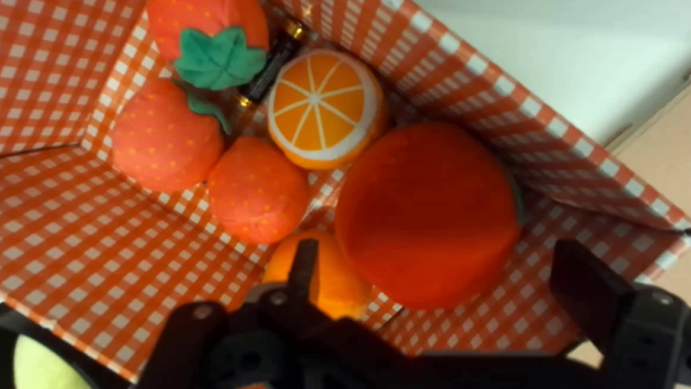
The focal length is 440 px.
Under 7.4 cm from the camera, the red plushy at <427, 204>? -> Nope.
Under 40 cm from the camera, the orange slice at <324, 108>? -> Yep.
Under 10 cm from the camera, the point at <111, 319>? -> Nope.
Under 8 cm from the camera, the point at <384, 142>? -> Nope.
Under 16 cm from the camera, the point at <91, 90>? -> Nope.
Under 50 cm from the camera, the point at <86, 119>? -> Yep.
